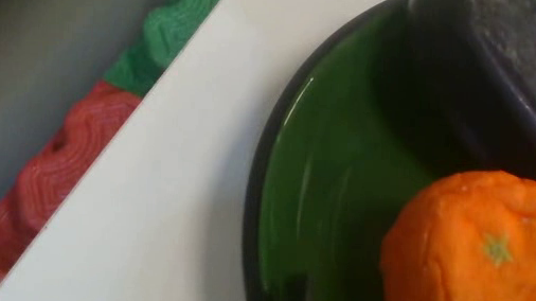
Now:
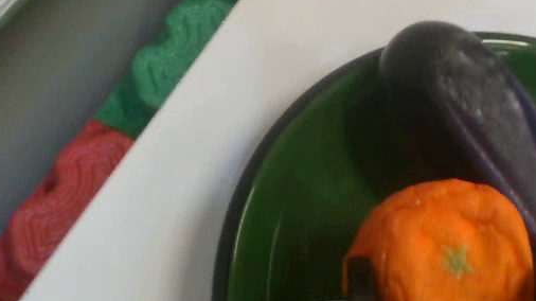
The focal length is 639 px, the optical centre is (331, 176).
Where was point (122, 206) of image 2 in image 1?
[139, 147]
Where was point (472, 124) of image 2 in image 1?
[508, 65]
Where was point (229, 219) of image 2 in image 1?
[252, 159]
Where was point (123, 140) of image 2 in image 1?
[133, 100]
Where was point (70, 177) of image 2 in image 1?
[79, 136]
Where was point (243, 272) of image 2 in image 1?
[266, 213]
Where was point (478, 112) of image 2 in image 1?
[514, 54]
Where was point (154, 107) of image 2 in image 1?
[165, 68]
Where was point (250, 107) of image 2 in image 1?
[271, 52]
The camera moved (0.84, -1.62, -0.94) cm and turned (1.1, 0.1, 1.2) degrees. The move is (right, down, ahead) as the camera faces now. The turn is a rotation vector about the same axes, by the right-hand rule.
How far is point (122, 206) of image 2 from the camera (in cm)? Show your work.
Same point in image 1: (139, 147)
Lens distortion: small
With the camera's turn undone = (139, 147) rotated by (-1.1, -0.1, -1.2) degrees = (137, 163)
Parallax in y = 163 - 206 = -43 px
Pixels from centre = 163 - 176 = -13 px
Depth = (focal length * move down - pixels from centre * move ahead) / parallax = (639 * (-1.62) - (-13) * (-0.94)) / (-43) = (-1035.18 - 12.22) / (-43) = -1047.4 / (-43) = 24.4 cm
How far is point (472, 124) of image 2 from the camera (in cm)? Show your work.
Same point in image 1: (508, 65)
Lens distortion: small
With the camera's turn undone = (508, 65) rotated by (-1.1, -0.1, -1.2) degrees = (504, 74)
Parallax in y = 74 - 124 = -50 px
Pixels from centre = 74 - 176 = -102 px
Depth = (focal length * move down - pixels from centre * move ahead) / parallax = (639 * (-1.62) - (-102) * (-0.94)) / (-50) = (-1035.18 - 95.88) / (-50) = -1131.06 / (-50) = 22.6 cm
